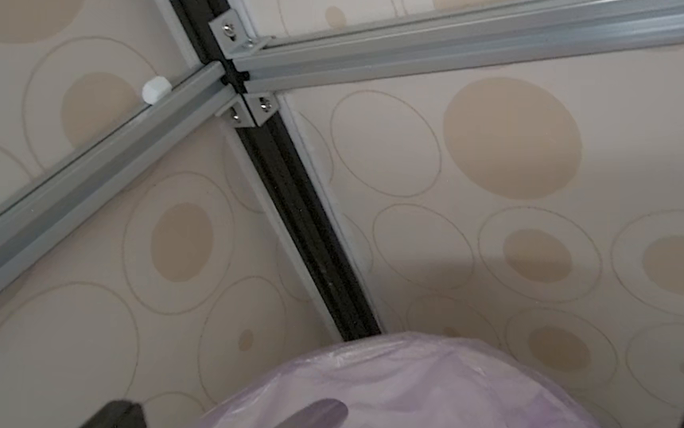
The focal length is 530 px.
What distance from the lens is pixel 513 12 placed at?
0.968 ft

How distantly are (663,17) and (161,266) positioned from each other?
384 mm

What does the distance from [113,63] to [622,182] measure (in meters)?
0.376

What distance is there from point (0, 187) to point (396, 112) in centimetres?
26.5

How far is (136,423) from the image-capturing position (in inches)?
4.04

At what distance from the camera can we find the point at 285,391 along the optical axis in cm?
34.1

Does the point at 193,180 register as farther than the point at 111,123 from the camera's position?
Yes

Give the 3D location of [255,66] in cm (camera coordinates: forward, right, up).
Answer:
(42.2, -6.6, 11.1)

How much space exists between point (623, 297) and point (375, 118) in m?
0.248

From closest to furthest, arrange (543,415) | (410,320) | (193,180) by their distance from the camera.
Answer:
(543,415)
(193,180)
(410,320)

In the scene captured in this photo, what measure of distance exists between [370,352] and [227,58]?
24.5cm

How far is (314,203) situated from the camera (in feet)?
1.742

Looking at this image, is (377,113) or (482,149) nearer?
(482,149)

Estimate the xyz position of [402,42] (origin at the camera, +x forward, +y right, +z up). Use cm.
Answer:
(33.9, 4.0, 10.7)

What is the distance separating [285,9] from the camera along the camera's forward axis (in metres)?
0.410

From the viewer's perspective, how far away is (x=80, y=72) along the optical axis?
382mm

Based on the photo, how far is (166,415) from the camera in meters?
0.458

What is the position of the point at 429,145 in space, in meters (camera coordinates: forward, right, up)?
(0.429, 0.073, 0.054)

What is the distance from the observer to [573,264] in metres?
0.435

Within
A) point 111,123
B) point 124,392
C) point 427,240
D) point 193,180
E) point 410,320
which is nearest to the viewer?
point 111,123

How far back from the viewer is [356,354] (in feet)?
1.079

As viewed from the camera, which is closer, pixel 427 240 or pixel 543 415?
pixel 543 415

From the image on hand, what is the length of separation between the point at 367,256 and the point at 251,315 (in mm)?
125
